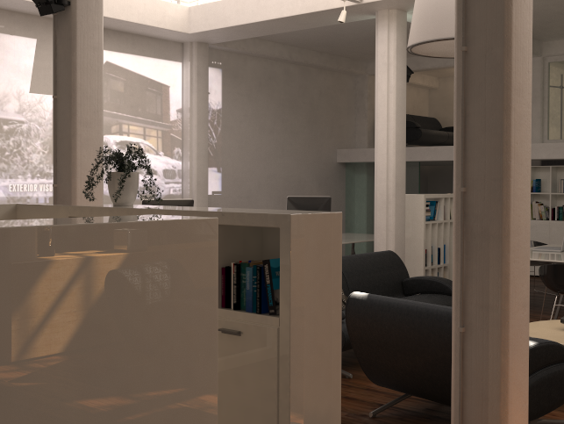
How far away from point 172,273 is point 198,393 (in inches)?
27.1

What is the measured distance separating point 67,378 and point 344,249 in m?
17.5

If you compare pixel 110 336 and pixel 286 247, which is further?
pixel 286 247

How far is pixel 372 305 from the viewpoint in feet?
22.0

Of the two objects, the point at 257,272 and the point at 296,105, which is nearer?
the point at 257,272

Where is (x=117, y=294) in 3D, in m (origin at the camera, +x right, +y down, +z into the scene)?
(-0.79, 0.40, 3.73)

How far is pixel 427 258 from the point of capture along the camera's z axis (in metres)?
13.9

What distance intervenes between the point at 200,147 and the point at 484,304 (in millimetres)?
11516

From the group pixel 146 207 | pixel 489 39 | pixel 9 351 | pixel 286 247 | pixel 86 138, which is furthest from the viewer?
pixel 86 138

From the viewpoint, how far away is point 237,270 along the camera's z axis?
5059mm

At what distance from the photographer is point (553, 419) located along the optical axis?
23.1ft

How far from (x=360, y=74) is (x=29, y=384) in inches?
716

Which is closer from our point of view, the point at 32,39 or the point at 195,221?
the point at 195,221

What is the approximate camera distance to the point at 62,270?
3493mm

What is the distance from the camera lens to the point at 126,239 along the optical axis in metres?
3.77

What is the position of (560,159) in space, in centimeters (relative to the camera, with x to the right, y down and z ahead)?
(604, -114, 1693)

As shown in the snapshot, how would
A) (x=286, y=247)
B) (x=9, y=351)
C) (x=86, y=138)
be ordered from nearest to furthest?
(x=9, y=351) < (x=286, y=247) < (x=86, y=138)

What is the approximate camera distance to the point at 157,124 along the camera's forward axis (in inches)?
617

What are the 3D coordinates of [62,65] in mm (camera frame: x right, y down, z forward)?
(-2333, -1558, 8214)

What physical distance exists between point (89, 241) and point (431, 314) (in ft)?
11.1

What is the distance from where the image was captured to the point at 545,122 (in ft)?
58.8

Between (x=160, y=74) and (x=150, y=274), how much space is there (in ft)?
40.6

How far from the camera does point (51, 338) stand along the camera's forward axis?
11.3ft
